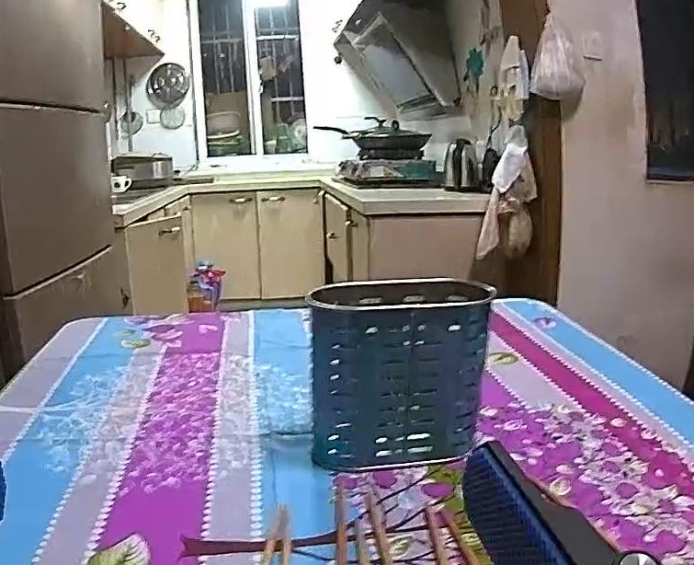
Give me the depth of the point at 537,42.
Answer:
~1.56 meters
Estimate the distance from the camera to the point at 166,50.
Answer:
~3.30 meters
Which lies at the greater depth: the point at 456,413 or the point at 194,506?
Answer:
the point at 456,413
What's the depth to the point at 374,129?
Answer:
~2.76 meters
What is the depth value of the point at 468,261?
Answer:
~1.95 meters
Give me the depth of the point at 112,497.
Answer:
~0.39 meters
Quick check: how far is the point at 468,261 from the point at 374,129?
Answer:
~1.10 meters
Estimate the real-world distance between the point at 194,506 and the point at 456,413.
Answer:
~0.22 meters
